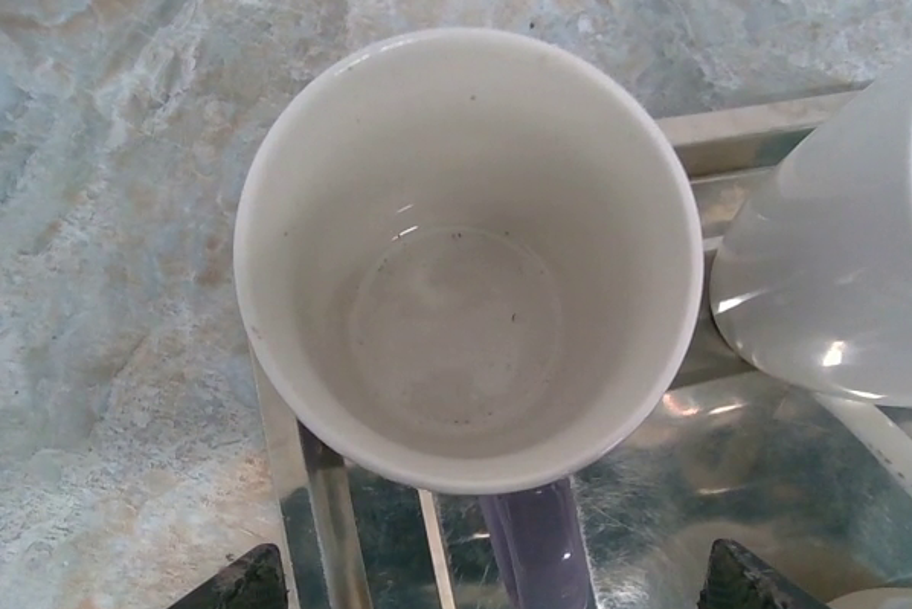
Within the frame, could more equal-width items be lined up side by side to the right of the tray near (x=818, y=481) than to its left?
No.
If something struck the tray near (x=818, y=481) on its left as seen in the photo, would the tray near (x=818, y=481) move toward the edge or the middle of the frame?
The edge.
